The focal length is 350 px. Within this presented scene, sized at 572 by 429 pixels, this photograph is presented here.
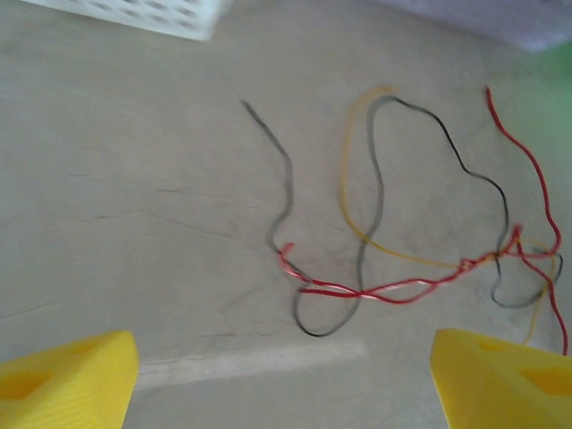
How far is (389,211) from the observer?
0.27 m

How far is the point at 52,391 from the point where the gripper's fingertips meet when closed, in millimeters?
52

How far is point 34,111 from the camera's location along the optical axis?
0.652 feet

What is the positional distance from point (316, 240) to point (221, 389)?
0.12m

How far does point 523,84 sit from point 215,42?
272 millimetres

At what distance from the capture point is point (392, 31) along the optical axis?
10.54 inches

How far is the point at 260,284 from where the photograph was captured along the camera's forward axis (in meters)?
0.24

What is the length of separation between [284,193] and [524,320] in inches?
10.29

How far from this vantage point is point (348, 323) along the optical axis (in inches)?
10.48

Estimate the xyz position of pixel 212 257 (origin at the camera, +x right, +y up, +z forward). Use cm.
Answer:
(-4.6, -2.8, 23.3)

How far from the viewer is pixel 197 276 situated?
23.1 centimetres

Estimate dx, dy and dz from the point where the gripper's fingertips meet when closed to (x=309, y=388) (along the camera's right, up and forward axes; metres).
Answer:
(0.020, -0.093, 0.165)

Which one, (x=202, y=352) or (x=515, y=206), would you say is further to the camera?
(x=515, y=206)

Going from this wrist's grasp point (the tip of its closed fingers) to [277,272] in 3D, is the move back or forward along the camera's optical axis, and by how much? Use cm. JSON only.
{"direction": "forward", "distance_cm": 15.4}

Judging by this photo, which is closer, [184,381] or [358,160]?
[184,381]

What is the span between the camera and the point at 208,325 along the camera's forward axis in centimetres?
23.4

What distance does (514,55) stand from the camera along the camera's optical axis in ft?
1.00

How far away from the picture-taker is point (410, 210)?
27.9 cm

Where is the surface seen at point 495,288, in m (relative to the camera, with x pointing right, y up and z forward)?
(0.191, -0.065, 0.310)

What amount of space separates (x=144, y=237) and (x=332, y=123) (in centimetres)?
15.2

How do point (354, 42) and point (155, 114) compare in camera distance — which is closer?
point (155, 114)

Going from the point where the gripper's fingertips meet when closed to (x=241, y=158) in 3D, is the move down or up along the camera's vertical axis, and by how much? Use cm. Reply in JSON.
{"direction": "up", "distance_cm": 7.3}

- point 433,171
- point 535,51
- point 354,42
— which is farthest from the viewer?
point 535,51

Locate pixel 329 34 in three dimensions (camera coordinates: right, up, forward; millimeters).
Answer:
(35, 131, 252)

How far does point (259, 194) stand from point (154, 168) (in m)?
0.07

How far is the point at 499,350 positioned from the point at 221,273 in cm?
18.3

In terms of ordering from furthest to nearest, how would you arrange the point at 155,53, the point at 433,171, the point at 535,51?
the point at 535,51, the point at 433,171, the point at 155,53
